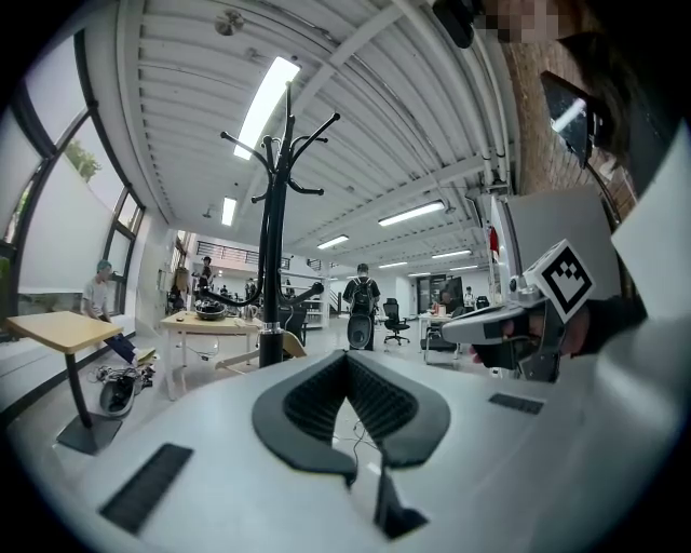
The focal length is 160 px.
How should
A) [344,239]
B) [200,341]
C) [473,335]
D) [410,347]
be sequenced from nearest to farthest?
1. [473,335]
2. [200,341]
3. [410,347]
4. [344,239]

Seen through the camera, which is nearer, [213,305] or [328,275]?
[213,305]

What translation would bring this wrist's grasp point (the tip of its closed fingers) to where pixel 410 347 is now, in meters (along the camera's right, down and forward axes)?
(1.459, 1.551, 3.180)

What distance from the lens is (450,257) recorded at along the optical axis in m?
4.27

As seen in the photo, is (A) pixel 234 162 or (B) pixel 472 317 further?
(A) pixel 234 162

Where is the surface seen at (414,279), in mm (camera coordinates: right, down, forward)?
(2079, 127, 4653)

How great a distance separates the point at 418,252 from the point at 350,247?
202.7 cm

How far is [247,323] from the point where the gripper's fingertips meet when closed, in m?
1.68

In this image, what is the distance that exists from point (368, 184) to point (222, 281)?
453.1cm

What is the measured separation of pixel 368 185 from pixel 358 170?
374mm

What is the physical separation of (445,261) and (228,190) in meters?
5.52

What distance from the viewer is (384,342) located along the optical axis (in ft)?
11.98

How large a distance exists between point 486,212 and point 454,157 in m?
1.24

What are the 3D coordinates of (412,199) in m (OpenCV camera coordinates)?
(1.202, -1.333, 2.592)

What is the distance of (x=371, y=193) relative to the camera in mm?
2652

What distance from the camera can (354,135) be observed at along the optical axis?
155.7cm

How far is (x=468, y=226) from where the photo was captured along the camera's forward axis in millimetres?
3047

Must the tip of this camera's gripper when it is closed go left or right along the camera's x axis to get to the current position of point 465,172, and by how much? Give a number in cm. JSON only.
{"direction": "right", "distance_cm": 157.4}

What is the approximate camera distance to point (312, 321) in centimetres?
490.1

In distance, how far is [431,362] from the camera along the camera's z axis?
2349 mm

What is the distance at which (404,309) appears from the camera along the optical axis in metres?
4.56

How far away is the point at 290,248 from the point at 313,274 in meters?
0.98

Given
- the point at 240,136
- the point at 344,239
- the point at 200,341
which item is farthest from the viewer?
the point at 344,239

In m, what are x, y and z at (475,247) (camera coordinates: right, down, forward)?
(3.682, -0.763, 3.829)

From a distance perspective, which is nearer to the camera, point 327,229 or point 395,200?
point 395,200

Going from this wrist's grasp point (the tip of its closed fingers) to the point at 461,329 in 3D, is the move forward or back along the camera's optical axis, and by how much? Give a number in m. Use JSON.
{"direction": "forward", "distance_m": 0.041}

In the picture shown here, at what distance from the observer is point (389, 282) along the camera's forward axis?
181.98 inches
